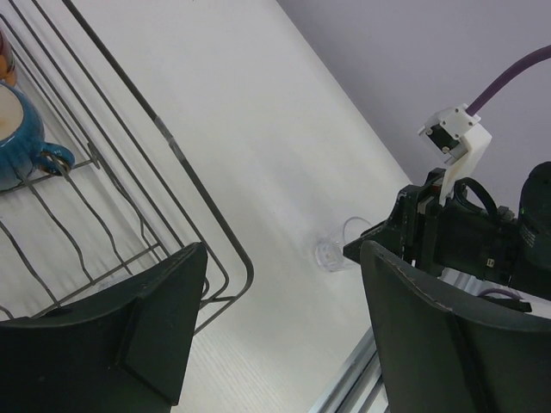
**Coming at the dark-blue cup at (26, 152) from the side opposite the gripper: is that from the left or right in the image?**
left

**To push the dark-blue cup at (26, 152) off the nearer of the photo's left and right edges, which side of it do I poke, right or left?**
right

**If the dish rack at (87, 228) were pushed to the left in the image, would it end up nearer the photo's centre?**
no

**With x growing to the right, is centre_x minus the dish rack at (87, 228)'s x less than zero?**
no

